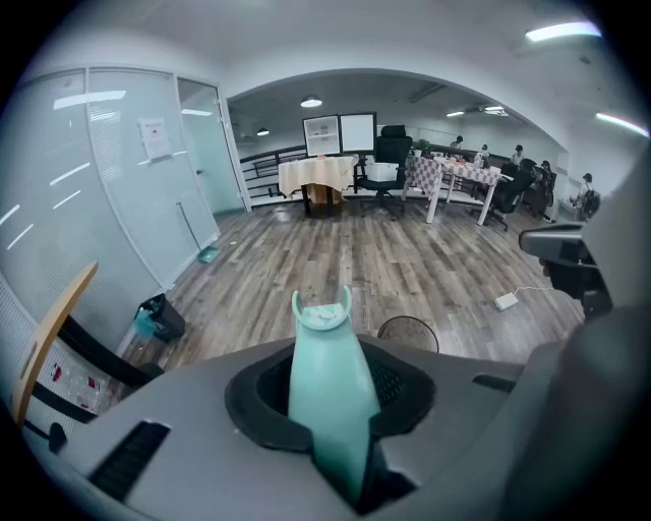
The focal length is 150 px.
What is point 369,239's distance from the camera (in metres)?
1.520

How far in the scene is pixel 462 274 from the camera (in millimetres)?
1017

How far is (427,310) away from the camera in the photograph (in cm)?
83.6

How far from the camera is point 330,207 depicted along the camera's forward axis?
2.041 meters

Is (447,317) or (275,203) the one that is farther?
(275,203)

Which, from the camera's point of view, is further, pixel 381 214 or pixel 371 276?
pixel 381 214

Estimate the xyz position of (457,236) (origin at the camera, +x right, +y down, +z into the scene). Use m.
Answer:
(1.505, -0.278, 1.442)

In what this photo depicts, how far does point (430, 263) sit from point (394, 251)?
1.099 feet

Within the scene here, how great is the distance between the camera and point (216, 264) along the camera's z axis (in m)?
1.451

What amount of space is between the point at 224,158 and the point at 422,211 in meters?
3.338

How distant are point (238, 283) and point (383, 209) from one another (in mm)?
2088

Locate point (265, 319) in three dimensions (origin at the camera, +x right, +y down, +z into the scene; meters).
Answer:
(-0.388, 0.376, 0.913)

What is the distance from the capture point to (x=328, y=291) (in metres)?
1.050

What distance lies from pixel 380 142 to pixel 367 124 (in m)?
0.556

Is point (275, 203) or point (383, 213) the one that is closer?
point (383, 213)

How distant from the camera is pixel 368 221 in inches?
72.49

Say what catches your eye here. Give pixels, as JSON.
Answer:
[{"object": "mint dustpan handle", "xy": [326, 387]}]

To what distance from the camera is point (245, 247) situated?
1.637 meters
